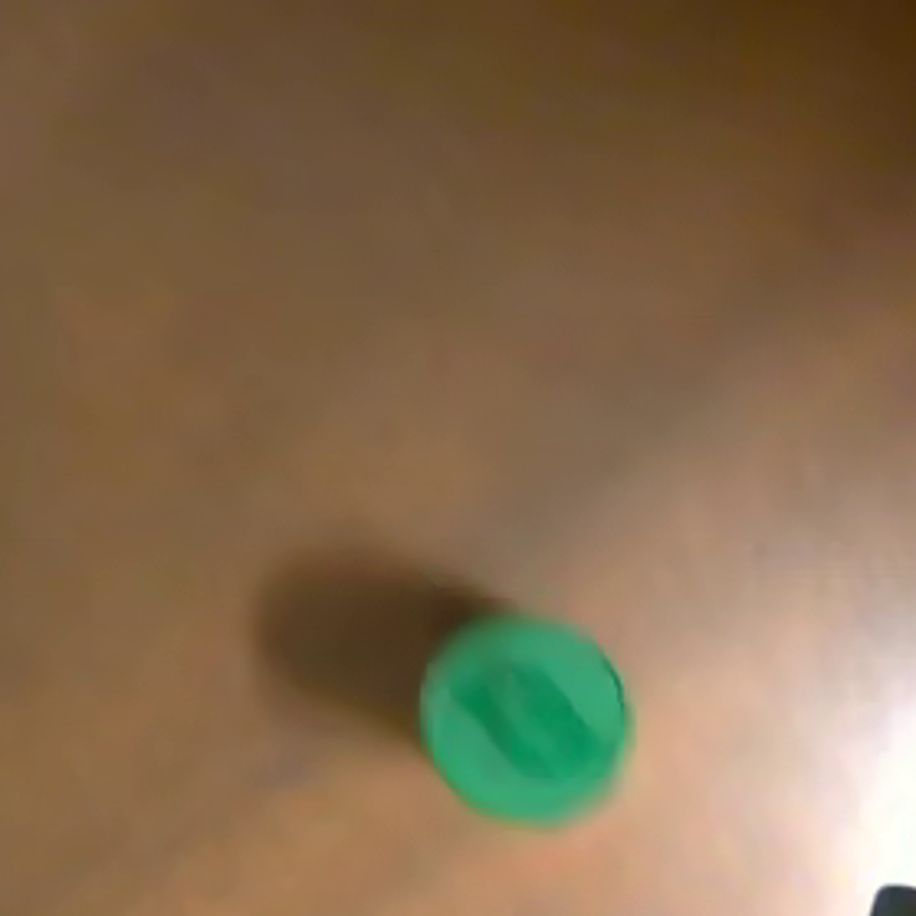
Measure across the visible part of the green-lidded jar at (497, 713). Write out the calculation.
True span ≈ 6.9 cm
Edges: (417, 698), (630, 740)
Apparent span = √((630 - 417)² + (740 - 698)²) = 217 px
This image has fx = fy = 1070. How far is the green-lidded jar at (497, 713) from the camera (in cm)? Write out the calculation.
Distance from the camera = focal length × true span / apparent span = 1070 × 6.9 / 217 = 34.0 cm
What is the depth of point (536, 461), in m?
0.430
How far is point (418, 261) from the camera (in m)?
0.438
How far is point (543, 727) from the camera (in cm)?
34.4
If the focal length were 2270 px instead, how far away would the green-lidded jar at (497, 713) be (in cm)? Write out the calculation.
Distance from the camera = focal length × true span / apparent span = 2270 × 6.9 / 217 = 72.2 cm
